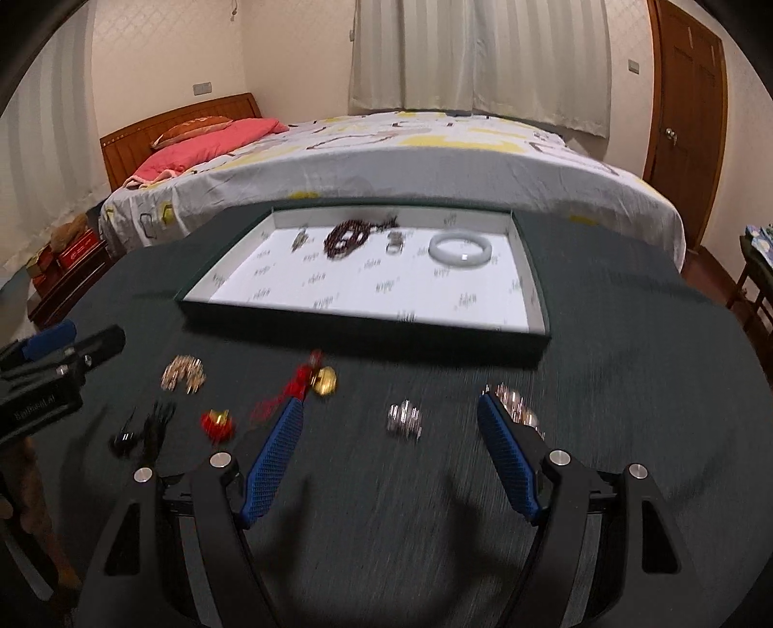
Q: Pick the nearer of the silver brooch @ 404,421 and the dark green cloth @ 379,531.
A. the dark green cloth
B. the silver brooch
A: A
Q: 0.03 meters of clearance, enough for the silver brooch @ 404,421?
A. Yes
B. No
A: A
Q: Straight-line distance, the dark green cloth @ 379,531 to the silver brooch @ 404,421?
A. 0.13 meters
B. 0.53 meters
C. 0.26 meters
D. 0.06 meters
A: D
